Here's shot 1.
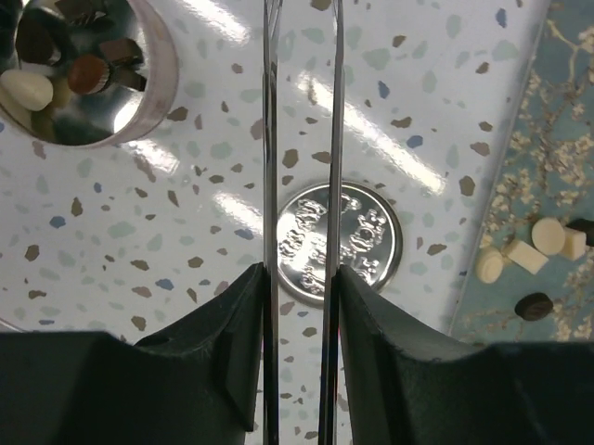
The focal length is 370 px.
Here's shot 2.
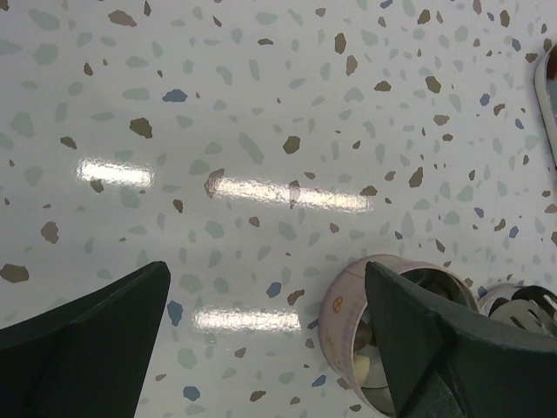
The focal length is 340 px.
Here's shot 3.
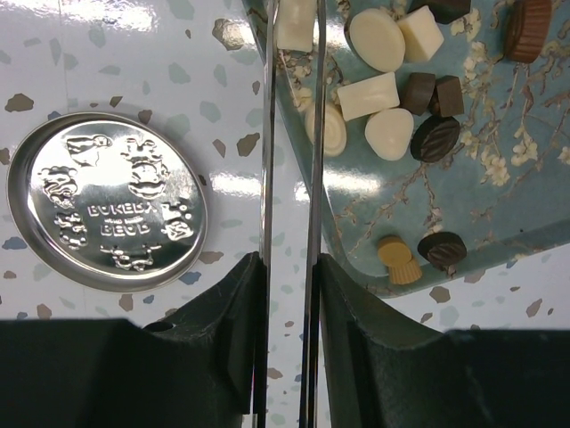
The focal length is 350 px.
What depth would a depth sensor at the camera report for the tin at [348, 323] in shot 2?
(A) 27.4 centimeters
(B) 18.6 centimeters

A

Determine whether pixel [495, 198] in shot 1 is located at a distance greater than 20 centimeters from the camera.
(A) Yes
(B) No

A

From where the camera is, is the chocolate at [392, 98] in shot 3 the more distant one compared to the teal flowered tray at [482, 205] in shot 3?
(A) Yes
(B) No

B

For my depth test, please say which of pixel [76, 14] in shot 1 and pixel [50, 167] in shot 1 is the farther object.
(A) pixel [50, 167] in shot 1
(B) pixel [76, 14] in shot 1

A

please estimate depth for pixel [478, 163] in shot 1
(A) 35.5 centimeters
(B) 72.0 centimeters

A

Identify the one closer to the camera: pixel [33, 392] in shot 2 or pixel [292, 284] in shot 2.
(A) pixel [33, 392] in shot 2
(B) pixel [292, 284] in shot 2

A

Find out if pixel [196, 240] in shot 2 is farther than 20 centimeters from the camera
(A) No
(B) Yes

B

